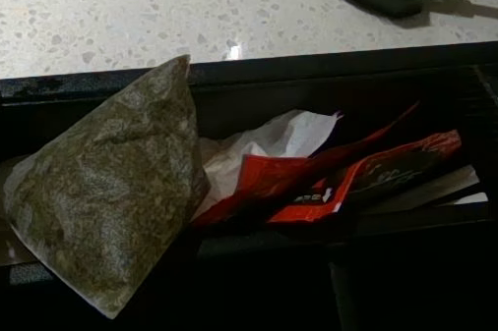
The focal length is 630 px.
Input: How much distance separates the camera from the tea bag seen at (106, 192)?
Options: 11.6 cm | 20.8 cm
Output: 11.6 cm
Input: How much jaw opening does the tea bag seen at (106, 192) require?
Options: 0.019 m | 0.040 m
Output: 0.040 m
